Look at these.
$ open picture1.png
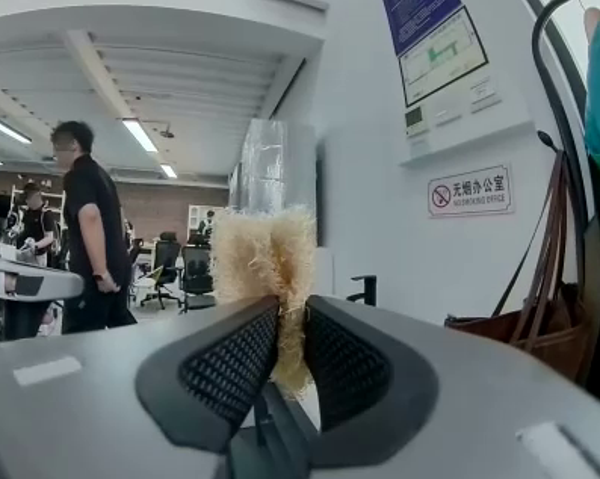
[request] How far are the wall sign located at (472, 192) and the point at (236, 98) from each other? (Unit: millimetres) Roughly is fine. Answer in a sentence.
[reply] I'd say 2669 millimeters.
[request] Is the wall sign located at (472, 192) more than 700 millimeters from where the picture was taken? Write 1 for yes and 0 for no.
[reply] 0
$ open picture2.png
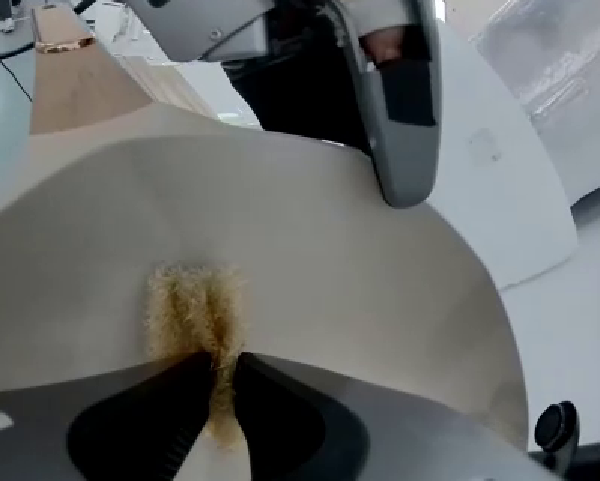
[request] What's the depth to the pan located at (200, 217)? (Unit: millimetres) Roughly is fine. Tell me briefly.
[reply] Depth: 93 millimeters.
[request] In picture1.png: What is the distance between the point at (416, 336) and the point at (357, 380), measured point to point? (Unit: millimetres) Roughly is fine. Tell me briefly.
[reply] About 26 millimeters.
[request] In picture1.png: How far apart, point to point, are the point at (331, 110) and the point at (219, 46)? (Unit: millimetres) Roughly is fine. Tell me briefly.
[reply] roughly 1322 millimeters
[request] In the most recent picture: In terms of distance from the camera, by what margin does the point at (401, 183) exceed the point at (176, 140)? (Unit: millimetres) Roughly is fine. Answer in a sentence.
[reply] My estimate is 38 millimeters.
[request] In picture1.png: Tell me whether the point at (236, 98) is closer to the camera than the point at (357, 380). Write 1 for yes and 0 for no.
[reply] 0
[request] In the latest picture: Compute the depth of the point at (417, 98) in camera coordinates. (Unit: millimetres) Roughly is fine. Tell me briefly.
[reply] 81 millimeters, roughly.
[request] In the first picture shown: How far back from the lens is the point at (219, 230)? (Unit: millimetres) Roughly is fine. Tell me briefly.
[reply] About 118 millimeters from the camera.
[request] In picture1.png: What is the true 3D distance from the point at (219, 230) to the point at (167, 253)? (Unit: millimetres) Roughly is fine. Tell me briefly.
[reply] Around 4115 millimeters.
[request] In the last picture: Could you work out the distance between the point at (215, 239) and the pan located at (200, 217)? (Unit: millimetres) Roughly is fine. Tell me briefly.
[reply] Estimated: 13 millimeters.
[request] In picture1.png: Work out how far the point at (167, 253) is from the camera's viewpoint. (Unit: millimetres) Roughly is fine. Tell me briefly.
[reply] Around 3587 millimeters.
